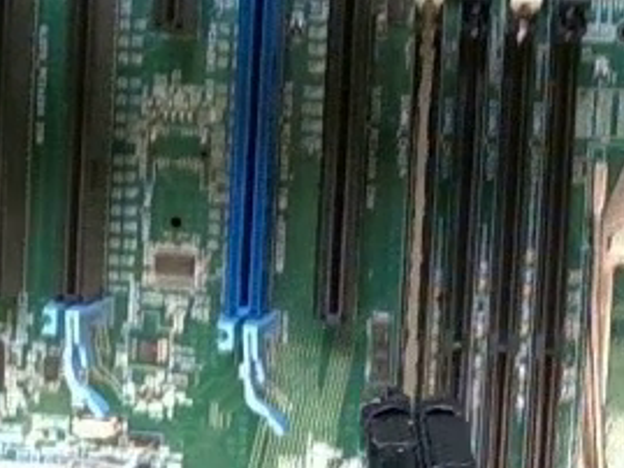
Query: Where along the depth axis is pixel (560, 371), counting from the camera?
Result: about 0.21 meters
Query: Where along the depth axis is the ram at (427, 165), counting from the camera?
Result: about 0.21 meters
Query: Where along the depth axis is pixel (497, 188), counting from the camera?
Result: about 0.21 meters
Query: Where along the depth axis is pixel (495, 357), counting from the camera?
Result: about 0.21 meters
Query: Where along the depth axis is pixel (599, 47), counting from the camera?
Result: about 0.20 meters
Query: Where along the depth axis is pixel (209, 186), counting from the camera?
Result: about 0.22 meters
